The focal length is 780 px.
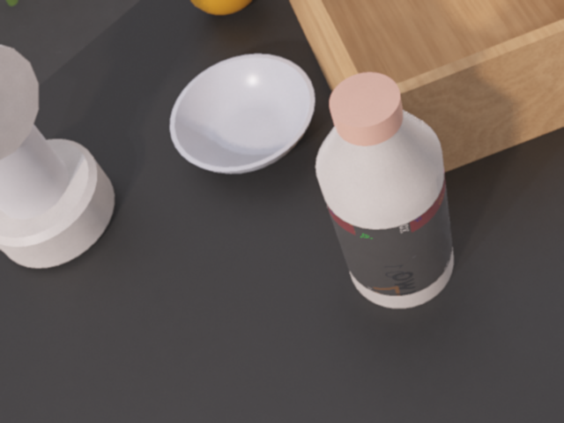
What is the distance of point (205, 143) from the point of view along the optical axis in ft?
1.705

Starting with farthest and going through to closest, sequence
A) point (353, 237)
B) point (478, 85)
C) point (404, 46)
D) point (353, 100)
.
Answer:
point (404, 46), point (478, 85), point (353, 237), point (353, 100)

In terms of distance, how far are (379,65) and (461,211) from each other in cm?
12.7

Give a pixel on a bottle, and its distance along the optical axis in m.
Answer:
[386, 194], 0.346 m

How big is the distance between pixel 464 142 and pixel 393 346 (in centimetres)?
12.6

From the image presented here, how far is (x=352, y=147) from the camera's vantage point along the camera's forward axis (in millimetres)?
340

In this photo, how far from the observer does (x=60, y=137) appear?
0.564m

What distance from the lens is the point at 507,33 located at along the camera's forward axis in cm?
51.5

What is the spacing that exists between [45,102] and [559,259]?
38.2 centimetres

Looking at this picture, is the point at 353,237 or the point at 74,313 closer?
the point at 353,237

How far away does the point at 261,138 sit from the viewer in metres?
0.514

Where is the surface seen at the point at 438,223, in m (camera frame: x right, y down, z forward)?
(0.076, 0.006, 0.380)

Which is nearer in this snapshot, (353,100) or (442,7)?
(353,100)

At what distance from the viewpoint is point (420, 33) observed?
0.533 m

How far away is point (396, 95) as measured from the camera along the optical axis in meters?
0.328

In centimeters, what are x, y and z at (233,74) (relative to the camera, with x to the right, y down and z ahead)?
(-3.3, -9.3, 53.2)

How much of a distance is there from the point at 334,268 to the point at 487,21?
0.674 ft

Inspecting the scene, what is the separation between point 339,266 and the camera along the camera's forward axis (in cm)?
45.4
